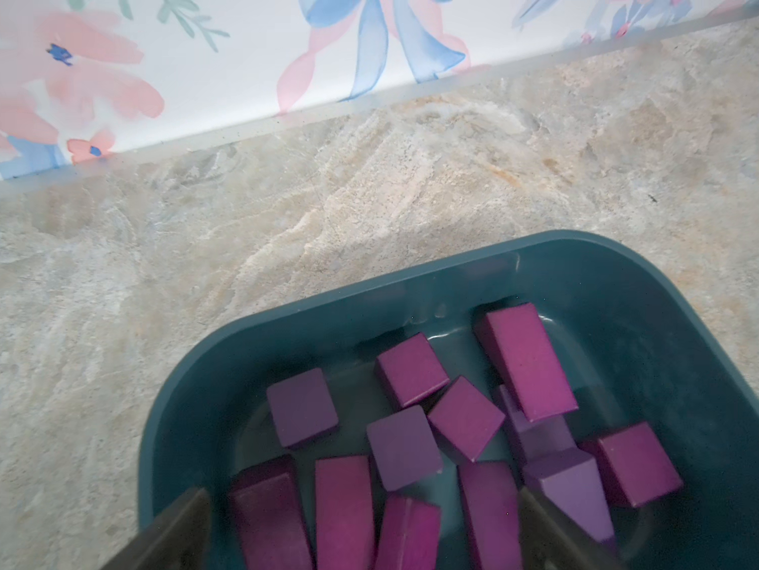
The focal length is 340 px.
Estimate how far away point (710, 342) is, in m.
0.15
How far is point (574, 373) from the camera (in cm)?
20.4
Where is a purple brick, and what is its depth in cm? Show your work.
Position in the image: (266, 505)
Edges: (239, 540), (305, 527)
Size in the image = √((305 - 239)² + (540 - 527)²) = 67 px
True size ≈ 3.0 cm
Distance from the camera = focal length × true size / size in the image = 340 × 3.0 / 67 = 15.2 cm
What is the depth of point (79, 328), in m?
0.21
